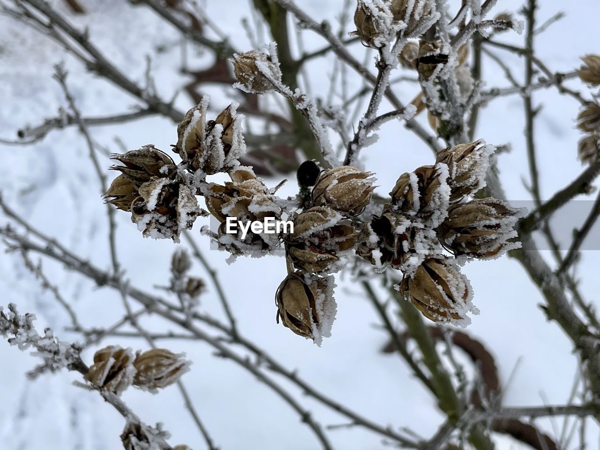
Prompt: How much farther from the camera is point (252, 73) than point (163, 203)? Report lengths in centimeters.
Response: ~2.7 cm

Prompt: Please report the distance between the lens and the dried seed pod at (480, 228). Report lengths in centimeters.
Response: ~17.2 cm

Prompt: Work out how far point (419, 285) is from the camera's viewpoint. Report lengths in centimeters.
Response: ~17.4 cm

Prompt: From this vantage point, how far off is point (12, 322)? Report lengths in centimeters.
Response: ~19.8 cm

Prompt: how far is it point (12, 322) to the dried seed pod at (480, 228)
Report lengths in centimeters.
Response: ~14.5 cm

Prompt: Taking depth into account, what's the distance between point (419, 285) and point (163, 203)? Report lengths in centimeters.
Response: ~7.4 cm

